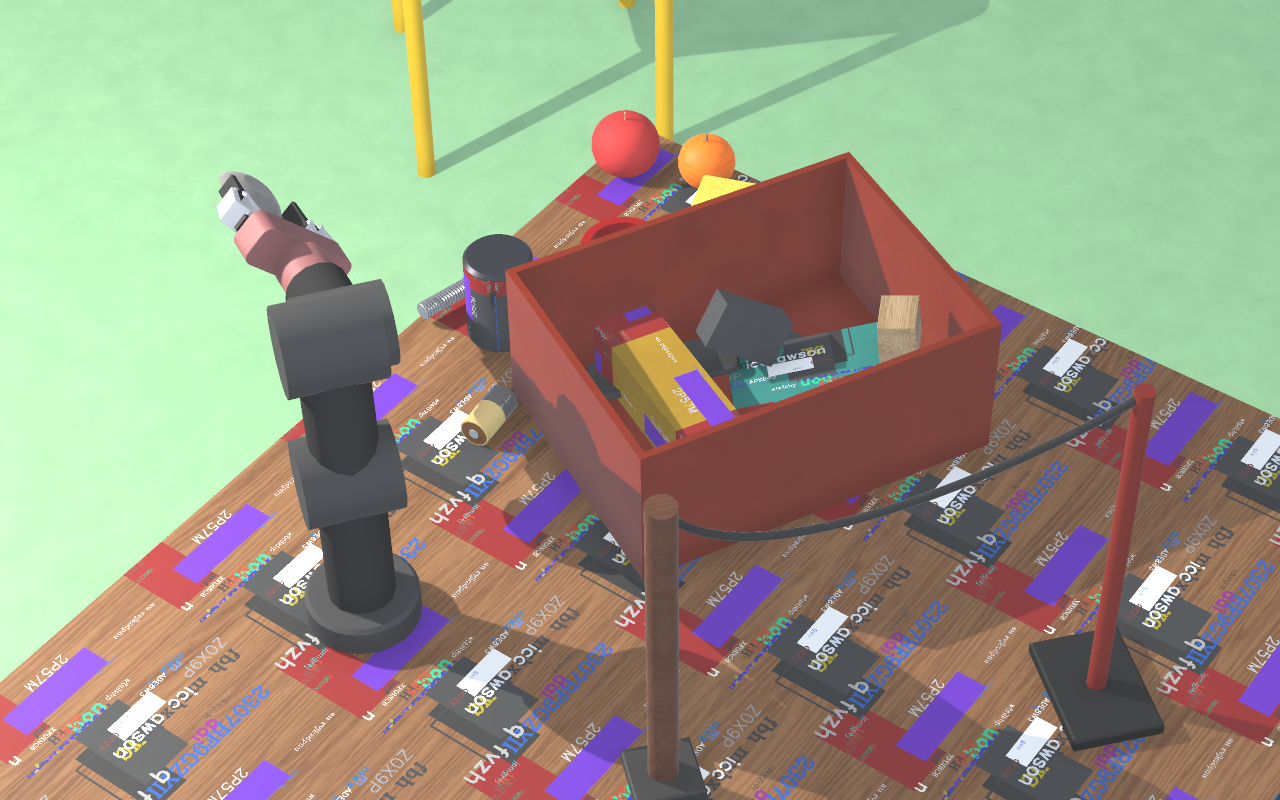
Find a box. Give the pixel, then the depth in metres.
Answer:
(658, 377), 2.724 metres

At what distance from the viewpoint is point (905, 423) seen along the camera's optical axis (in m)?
2.712

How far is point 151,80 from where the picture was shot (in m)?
4.456

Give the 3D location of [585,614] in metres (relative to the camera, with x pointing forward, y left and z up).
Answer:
(2.645, 0.053, -0.208)

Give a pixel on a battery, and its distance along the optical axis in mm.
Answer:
(489, 415), 2796 mm

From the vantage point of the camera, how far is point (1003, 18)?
454.8 centimetres

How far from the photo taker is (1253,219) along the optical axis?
4.180 meters

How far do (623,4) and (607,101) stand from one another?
0.252 metres

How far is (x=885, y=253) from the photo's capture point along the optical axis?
9.366 feet

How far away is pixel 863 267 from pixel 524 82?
162.6 cm

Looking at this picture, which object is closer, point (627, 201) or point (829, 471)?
point (829, 471)

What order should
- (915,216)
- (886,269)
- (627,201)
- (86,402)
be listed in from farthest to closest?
(915,216)
(86,402)
(627,201)
(886,269)

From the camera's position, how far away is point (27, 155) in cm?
432.3

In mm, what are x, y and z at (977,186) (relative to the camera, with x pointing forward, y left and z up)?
(4243, -526, 333)

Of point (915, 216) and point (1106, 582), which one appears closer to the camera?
point (1106, 582)

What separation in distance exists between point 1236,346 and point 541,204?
1.077 metres

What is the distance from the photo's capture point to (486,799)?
248.9cm

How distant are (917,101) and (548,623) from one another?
196.5cm

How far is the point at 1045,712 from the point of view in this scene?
2.553 m
